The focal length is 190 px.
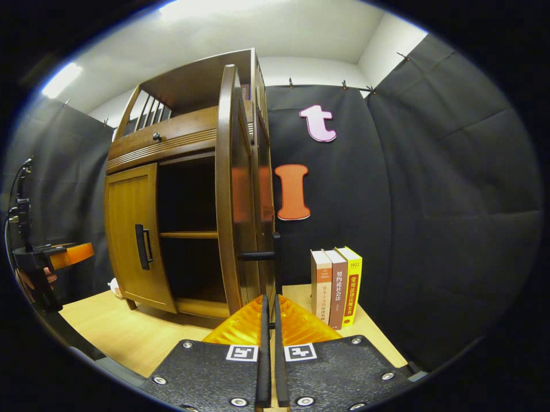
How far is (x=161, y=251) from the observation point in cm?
44.8

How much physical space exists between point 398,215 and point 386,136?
54.2 centimetres

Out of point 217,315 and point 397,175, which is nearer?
point 217,315

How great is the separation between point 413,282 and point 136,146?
1.398 meters

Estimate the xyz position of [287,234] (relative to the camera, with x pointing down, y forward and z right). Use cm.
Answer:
(16.9, 95.4, 6.9)

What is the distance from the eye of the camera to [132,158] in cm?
43.7

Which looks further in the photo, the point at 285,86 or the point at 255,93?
the point at 285,86

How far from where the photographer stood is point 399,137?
2.627 ft

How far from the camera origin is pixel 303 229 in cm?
95.4

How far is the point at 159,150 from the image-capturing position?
16.88 inches

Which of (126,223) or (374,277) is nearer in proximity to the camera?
(126,223)

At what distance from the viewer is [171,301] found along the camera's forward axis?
1.439 feet

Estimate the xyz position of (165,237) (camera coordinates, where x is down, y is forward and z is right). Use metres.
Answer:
(0.111, 0.490, -0.341)

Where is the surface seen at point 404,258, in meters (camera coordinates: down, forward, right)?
(0.324, 0.791, 0.719)

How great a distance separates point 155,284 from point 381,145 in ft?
4.433

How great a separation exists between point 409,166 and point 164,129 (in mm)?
1100

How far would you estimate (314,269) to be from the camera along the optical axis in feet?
1.601

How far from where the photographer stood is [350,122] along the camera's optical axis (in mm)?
964

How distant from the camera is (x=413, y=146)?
710 mm

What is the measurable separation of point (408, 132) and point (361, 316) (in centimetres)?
101.7

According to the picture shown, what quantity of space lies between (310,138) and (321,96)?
39.4cm
